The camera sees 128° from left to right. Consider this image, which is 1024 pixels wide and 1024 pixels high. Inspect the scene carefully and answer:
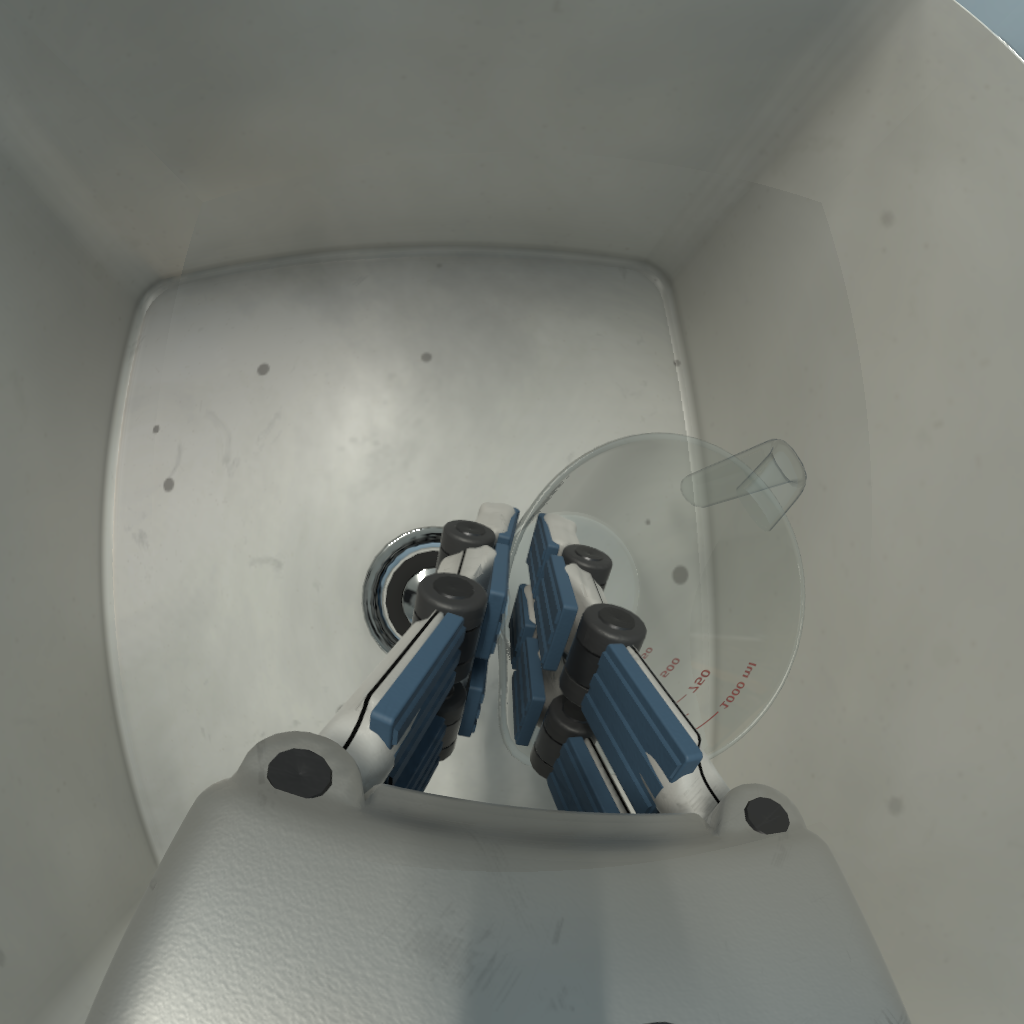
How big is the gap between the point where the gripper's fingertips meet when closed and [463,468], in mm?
152

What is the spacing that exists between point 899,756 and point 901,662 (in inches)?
1.81

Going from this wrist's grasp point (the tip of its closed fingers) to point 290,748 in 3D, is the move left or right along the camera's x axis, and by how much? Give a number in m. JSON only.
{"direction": "left", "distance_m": 0.027}

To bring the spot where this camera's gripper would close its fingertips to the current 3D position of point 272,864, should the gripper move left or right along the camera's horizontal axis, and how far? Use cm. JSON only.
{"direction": "left", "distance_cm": 2.2}

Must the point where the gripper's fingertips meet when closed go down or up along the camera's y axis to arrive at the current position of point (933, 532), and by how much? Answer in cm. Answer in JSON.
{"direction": "up", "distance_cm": 1.8}

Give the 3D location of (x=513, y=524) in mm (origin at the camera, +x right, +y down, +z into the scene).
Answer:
(0, 4, 140)

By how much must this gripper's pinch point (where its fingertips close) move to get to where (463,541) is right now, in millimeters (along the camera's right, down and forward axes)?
(-12, -19, -28)

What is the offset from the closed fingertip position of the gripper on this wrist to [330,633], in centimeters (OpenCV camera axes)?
(-11.2, 4.8, 11.4)

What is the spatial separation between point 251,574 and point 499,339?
227 mm

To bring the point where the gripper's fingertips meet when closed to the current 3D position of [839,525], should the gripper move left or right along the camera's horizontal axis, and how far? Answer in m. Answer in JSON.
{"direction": "right", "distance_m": 0.164}

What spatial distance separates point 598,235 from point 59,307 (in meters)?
0.39

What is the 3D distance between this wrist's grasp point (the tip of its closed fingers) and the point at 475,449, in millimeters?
158

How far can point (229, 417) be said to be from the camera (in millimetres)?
265

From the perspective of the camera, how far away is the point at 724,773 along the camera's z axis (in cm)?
26.6

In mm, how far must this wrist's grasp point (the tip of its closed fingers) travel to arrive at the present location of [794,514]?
175

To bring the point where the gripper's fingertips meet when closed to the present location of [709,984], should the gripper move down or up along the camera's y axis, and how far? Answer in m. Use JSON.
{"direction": "down", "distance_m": 0.018}

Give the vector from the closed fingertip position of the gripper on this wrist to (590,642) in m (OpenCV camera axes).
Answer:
(0.017, 0.000, -0.054)

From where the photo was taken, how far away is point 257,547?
25.9 cm

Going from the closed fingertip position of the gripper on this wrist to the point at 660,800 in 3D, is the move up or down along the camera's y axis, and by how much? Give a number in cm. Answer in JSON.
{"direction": "down", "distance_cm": 2.1}

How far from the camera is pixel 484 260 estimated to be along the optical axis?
12.07 inches
